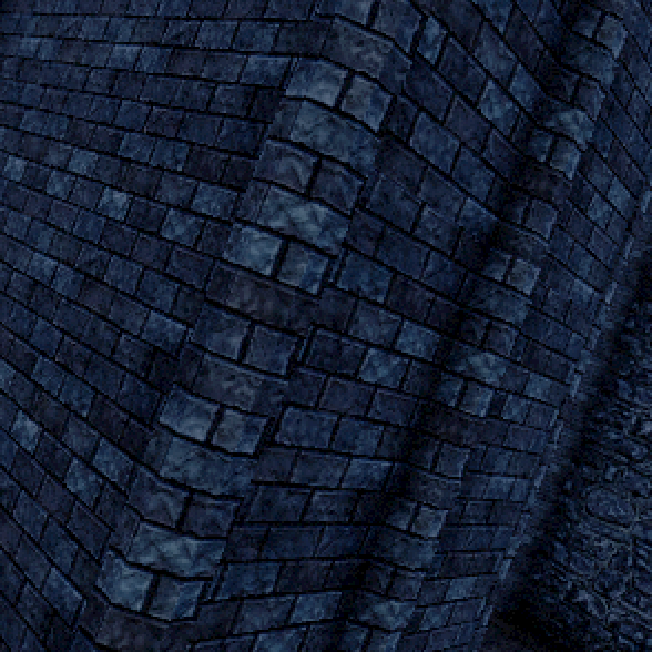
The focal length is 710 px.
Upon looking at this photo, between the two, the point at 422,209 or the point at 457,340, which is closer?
the point at 422,209

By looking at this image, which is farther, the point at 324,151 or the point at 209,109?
the point at 209,109

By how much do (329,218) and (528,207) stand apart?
1450mm

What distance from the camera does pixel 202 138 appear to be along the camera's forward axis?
162 inches

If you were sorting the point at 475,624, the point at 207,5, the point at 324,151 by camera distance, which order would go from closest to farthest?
1. the point at 324,151
2. the point at 207,5
3. the point at 475,624

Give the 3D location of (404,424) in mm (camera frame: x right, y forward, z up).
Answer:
(450, 3844, -541)

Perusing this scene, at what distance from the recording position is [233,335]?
3.03 metres

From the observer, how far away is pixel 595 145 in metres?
4.43

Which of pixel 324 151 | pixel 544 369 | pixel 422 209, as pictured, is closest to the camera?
pixel 324 151

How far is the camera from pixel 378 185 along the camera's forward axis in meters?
3.19

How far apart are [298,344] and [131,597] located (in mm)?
1255

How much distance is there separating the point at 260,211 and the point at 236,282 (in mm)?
314

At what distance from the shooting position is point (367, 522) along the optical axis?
3.86 metres

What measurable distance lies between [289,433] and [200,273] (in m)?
1.07

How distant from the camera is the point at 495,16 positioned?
3.42 metres

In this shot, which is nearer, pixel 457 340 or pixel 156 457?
pixel 156 457

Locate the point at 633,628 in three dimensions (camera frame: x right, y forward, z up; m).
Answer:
(5.55, 12.08, -5.44)

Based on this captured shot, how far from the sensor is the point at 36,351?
15.6 feet

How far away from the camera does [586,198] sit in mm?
4541

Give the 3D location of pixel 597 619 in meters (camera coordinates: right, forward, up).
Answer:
(5.07, 12.53, -5.44)

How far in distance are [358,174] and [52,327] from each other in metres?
2.53

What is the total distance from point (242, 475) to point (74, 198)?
8.66 ft

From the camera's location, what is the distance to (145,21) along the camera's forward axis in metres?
4.86
